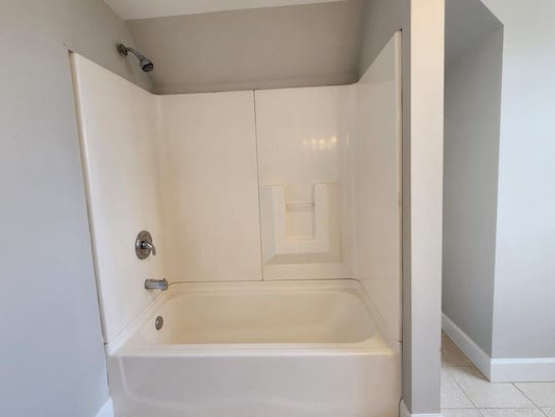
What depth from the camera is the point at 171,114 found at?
196cm

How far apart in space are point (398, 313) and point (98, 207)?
151 cm

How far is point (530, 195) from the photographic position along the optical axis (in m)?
1.46

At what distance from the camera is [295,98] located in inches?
74.4

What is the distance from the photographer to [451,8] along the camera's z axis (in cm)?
145

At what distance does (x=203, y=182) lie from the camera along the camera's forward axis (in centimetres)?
202

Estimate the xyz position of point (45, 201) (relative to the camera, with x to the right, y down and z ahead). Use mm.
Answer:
(-900, -29, 1045)

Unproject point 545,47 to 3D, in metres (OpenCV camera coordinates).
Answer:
(1.40, -0.84, 1.35)

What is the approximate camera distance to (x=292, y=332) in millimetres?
1989

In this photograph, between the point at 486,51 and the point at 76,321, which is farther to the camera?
the point at 486,51

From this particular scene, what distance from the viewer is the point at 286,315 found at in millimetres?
2002

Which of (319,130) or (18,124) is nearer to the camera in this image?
(18,124)

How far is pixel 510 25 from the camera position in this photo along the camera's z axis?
134cm

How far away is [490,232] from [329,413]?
1324mm

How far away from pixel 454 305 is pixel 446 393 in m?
0.64

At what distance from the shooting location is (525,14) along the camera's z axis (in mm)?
1331

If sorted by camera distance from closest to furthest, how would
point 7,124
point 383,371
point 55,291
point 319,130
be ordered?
point 7,124, point 55,291, point 383,371, point 319,130

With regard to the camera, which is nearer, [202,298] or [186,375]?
[186,375]

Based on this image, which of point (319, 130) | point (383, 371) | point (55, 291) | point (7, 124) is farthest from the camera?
point (319, 130)

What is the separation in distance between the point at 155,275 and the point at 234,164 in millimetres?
953

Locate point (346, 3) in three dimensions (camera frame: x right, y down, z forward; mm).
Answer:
(411, -1229, 1548)

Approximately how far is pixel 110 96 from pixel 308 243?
1.54 metres

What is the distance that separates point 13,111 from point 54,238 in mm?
485
